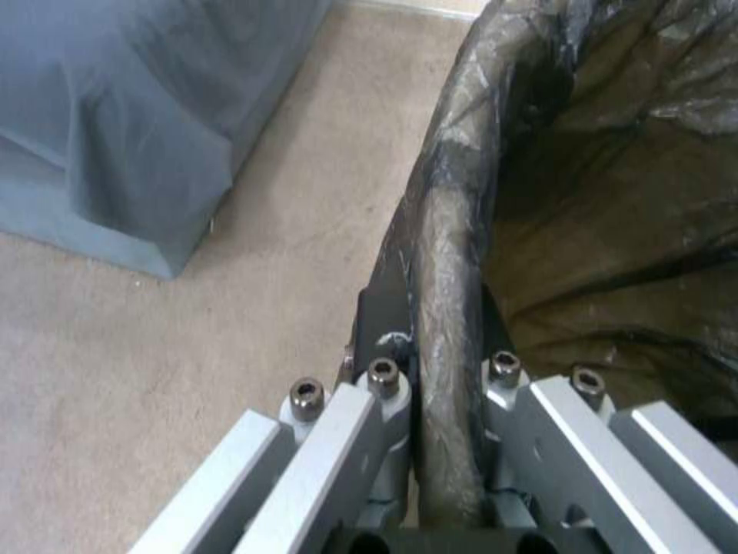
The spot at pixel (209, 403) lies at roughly 19.7in from the camera.
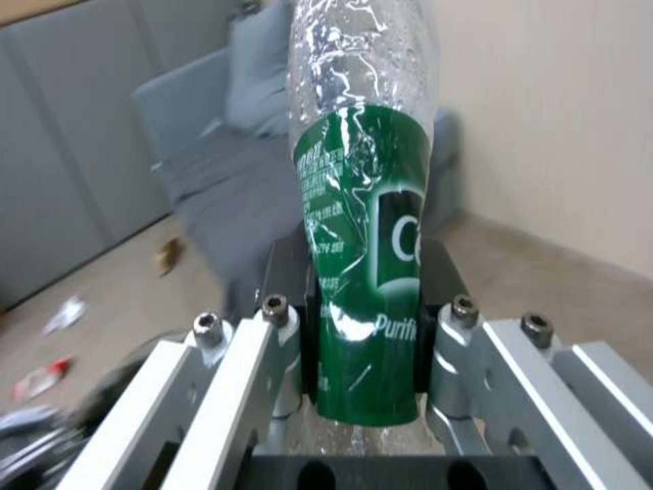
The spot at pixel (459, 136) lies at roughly 41.0in from the camera.
